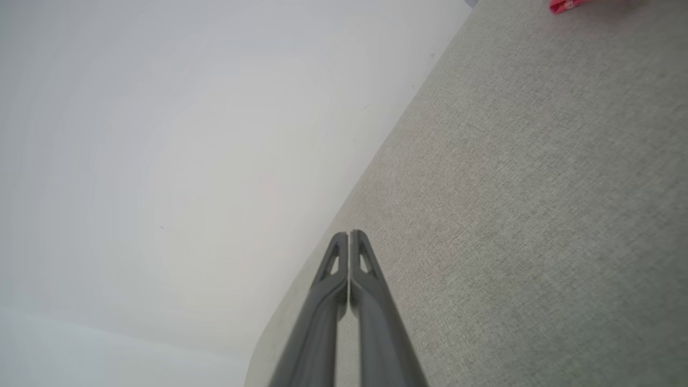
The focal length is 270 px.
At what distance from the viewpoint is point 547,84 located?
0.175m

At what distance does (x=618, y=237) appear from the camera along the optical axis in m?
0.115

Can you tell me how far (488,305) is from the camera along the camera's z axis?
6.12 inches

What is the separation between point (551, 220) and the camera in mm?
142

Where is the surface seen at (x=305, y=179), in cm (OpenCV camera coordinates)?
(-9.6, -8.5, 64.6)

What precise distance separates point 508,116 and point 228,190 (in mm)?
579

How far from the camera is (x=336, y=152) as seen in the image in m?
0.627

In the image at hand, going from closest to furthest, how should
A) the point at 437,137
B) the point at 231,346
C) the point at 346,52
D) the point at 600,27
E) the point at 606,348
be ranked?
1. the point at 606,348
2. the point at 600,27
3. the point at 437,137
4. the point at 346,52
5. the point at 231,346

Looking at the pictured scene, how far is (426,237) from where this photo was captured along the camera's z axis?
219 mm

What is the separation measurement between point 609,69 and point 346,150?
1.684 ft

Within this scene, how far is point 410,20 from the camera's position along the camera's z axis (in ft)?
1.697

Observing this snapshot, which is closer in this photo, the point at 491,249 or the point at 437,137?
the point at 491,249

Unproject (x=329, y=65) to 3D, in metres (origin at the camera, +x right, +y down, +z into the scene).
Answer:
(-0.032, -0.299, 0.533)

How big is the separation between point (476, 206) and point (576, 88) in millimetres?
91

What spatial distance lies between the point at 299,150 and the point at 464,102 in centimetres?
42.0

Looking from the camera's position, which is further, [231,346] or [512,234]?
[231,346]

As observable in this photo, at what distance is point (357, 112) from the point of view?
589mm

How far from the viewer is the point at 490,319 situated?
0.497 feet

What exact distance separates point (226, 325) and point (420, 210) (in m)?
0.826

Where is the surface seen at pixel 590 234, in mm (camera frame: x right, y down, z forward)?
(119, 10, 125)

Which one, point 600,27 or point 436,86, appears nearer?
point 600,27

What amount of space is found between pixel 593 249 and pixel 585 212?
1.9 centimetres

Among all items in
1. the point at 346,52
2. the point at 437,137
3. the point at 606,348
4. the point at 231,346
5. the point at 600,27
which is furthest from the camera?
the point at 231,346
